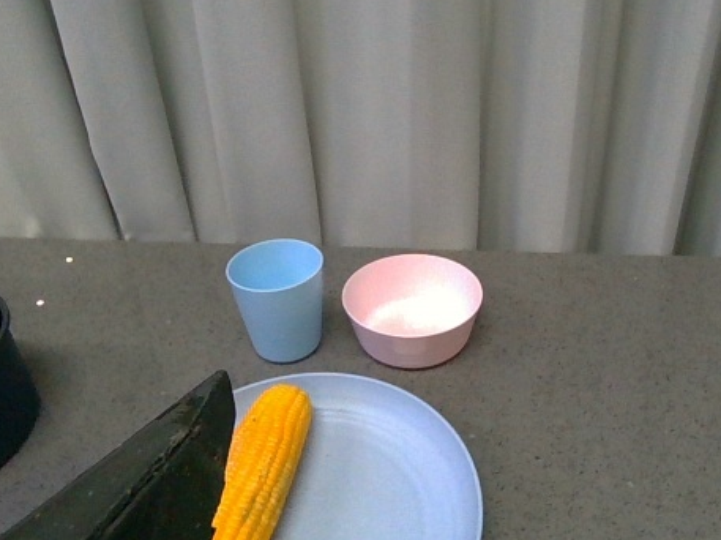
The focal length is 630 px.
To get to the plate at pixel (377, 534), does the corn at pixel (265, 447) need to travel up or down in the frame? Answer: down
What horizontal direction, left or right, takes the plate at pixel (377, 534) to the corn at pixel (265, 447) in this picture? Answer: left
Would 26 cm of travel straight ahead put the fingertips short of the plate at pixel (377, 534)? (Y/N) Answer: N
